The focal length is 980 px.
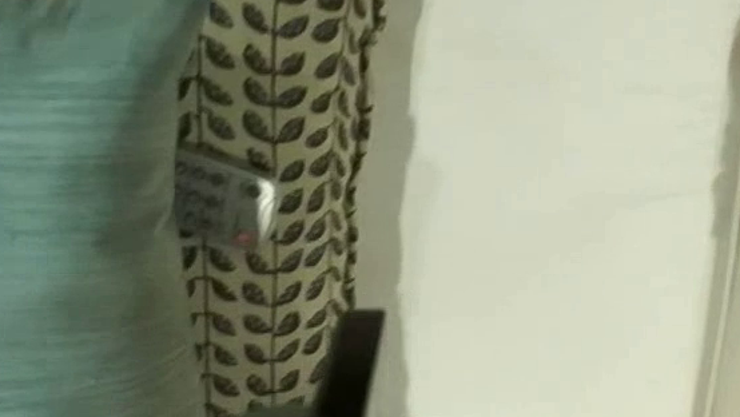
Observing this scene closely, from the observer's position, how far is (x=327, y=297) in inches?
25.01

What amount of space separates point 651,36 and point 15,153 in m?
0.402

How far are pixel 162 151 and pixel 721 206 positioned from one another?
397 mm

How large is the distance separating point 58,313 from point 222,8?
192mm

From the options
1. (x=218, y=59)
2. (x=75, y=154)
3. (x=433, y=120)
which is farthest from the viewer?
(x=433, y=120)

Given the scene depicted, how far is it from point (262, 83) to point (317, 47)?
0.039 metres

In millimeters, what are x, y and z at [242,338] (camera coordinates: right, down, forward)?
(-77, 80, 608)

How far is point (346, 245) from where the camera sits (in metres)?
0.656

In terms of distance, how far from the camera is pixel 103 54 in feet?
1.480

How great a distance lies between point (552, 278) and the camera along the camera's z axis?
703 millimetres

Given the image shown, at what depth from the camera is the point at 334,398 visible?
0.421 feet

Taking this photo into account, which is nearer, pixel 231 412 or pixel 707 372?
pixel 231 412

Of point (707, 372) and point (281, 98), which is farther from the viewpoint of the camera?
point (707, 372)

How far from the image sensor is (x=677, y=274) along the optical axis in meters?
0.692

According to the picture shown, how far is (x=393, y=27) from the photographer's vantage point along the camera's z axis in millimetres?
656

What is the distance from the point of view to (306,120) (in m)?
0.584

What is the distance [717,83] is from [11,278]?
45.2cm

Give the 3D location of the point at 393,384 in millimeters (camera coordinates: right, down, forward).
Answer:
(19, 135, 747)

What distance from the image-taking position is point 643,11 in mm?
635

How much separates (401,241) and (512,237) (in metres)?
0.080

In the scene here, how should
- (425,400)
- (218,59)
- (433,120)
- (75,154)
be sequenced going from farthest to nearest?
(425,400) → (433,120) → (218,59) → (75,154)

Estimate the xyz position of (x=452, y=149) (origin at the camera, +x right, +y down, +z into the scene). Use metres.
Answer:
(0.058, -0.041, 0.681)
